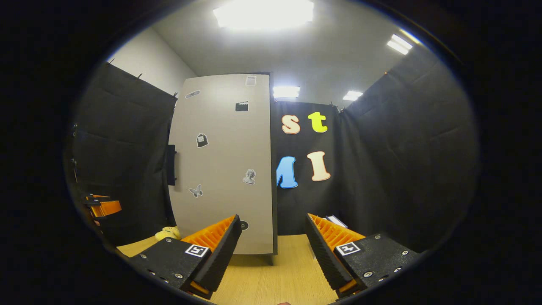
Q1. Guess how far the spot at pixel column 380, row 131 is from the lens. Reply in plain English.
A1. From the lens, the spot at pixel column 380, row 131 is about 25.3 inches away.

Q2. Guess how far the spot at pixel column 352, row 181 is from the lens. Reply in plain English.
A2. From the lens, the spot at pixel column 352, row 181 is about 32.9 inches away.

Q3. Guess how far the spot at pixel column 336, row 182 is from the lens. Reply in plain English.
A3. From the lens, the spot at pixel column 336, row 182 is about 37.2 inches away.

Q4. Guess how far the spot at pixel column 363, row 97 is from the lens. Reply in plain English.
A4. From the lens, the spot at pixel column 363, row 97 is about 30.7 inches away.

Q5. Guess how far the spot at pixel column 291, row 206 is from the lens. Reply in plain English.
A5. From the lens, the spot at pixel column 291, row 206 is about 36.2 inches away.

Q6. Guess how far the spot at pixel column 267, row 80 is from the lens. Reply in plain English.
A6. From the lens, the spot at pixel column 267, row 80 is about 17.1 inches away.

